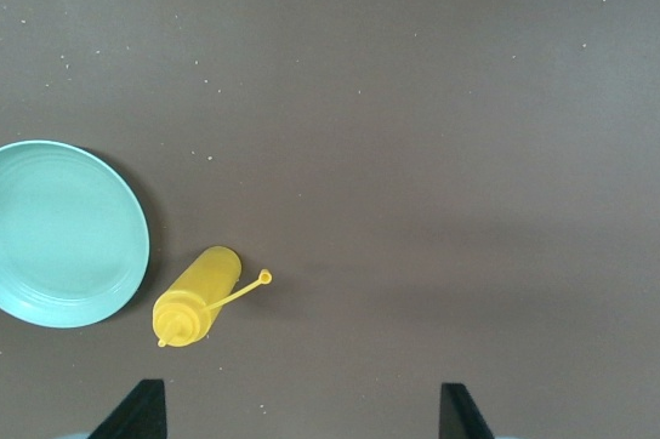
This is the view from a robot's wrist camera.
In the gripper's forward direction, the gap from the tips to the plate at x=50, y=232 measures 339 millimeters.
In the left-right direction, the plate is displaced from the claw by 293 millimeters to the left.
